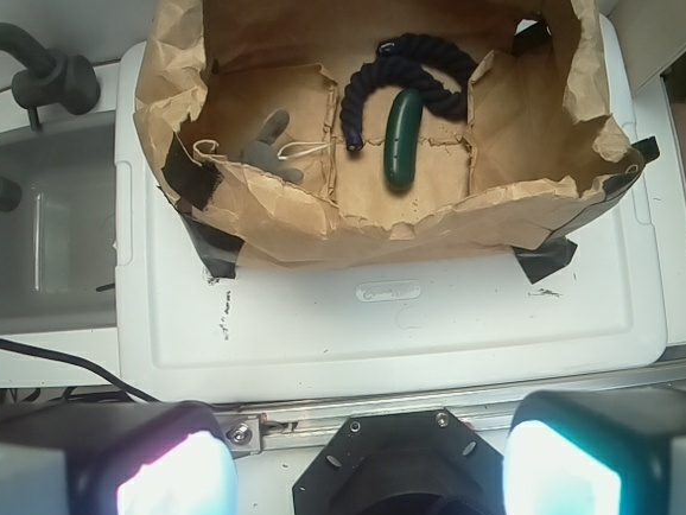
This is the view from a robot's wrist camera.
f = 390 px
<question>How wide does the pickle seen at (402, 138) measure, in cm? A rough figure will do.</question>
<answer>2 centimeters wide.</answer>
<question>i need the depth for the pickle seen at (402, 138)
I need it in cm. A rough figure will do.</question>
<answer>The camera is 28 centimeters from the pickle seen at (402, 138).</answer>
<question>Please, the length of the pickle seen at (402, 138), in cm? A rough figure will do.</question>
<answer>7 centimeters or so.</answer>
